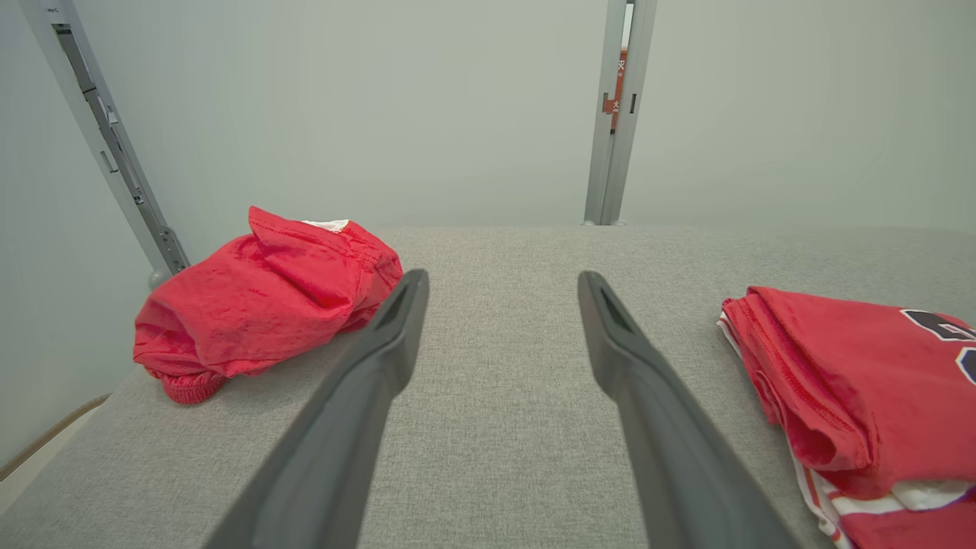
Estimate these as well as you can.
Does the red garment at (x=296, y=283) measure less than 22 centimeters from side to side?
yes
From where this photo was taken, how far away is the red garment at (x=296, y=283), in centimetres? Round it.
27
